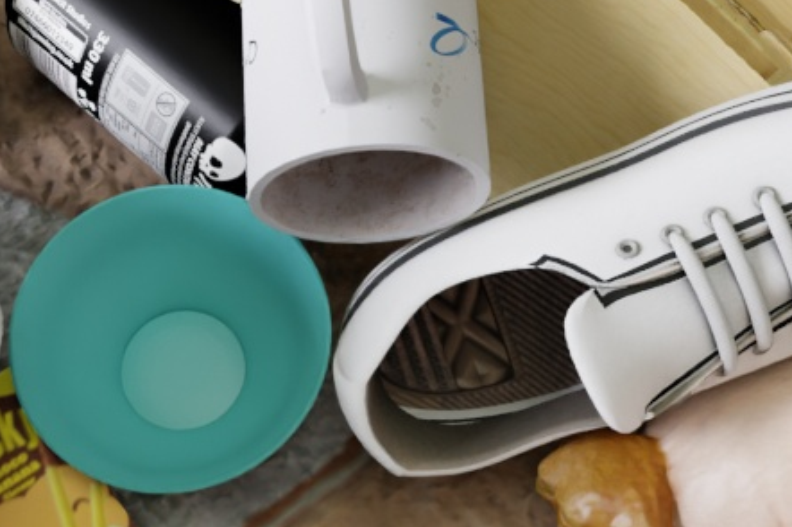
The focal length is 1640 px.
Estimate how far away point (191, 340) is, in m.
0.612
